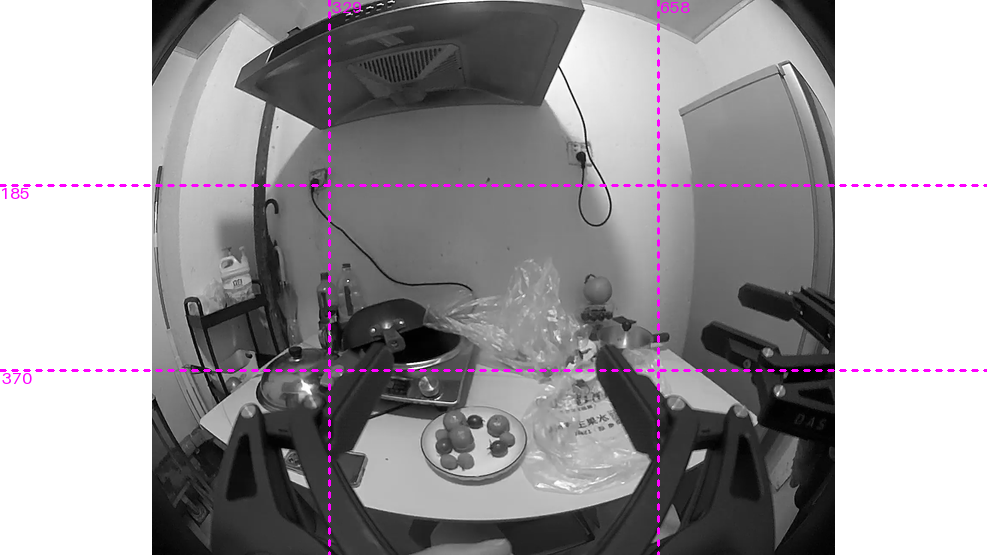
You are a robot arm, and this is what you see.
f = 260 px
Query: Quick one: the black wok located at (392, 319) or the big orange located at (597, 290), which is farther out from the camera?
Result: the big orange
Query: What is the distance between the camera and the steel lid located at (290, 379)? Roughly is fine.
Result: 19 in
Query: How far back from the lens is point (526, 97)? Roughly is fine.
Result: 30 in
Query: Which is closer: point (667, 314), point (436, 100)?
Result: point (436, 100)
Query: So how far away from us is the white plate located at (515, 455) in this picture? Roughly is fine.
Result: 13 in
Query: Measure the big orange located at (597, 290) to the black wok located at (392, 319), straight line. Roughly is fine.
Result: 24 in
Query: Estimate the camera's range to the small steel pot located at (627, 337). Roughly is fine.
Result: 26 in
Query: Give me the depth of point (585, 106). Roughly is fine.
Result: 32 in
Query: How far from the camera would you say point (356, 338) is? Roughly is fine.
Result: 24 in
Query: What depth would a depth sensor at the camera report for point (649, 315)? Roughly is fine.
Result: 37 in
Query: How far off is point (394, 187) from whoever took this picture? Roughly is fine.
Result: 33 in
